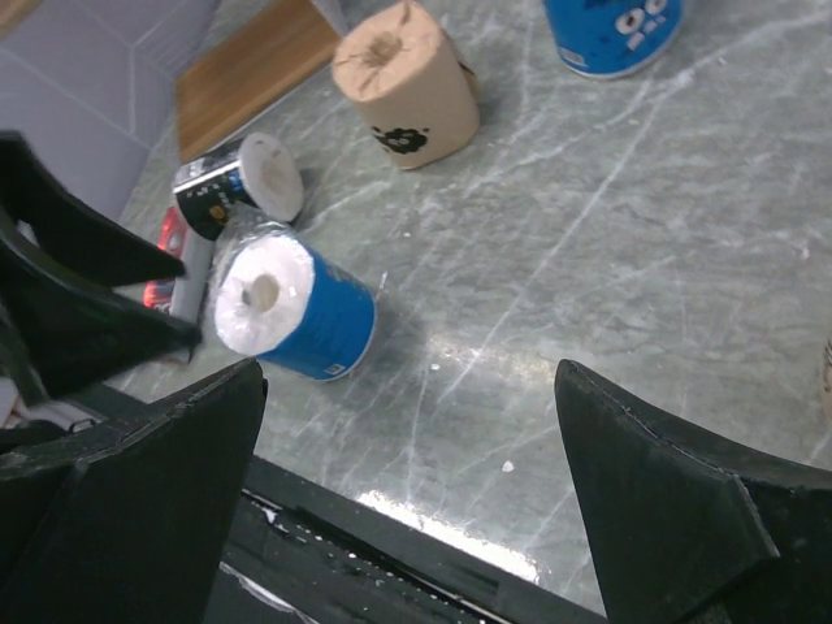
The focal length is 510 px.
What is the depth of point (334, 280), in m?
0.437
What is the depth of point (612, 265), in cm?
41.4
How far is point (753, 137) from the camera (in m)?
0.397
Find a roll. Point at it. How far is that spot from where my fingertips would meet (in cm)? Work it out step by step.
Where the fingertips would meet: at (407, 372), depth ≈ 14.9 cm
Roll: at (399, 70), depth ≈ 43.4 cm
Forward = object depth - fingertip depth = 43.4 - 14.9 = 28.5 cm
Right of the fingertips ≈ -1.7 cm
Down from the fingertips ≈ -22.2 cm
Distance = sqrt(forward^2 + right^2 + down^2) = sqrt(28.5^2 + (-1.7)^2 + (-22.2)^2) = 36.2 cm
